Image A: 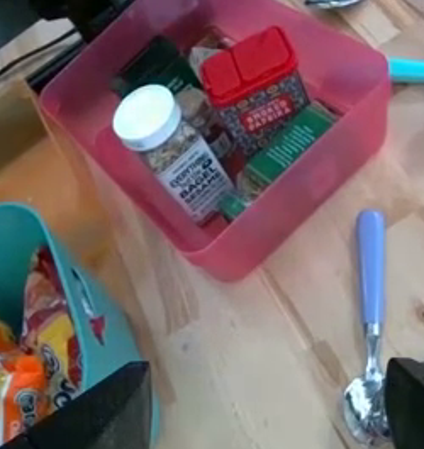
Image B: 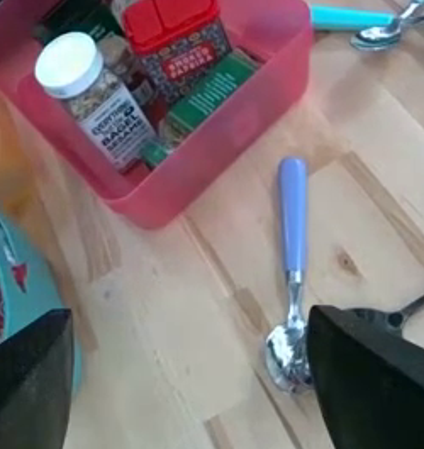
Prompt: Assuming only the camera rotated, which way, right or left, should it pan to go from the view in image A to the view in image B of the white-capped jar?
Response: right

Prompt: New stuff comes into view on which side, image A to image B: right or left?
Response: right

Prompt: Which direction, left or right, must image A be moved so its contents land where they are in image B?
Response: left

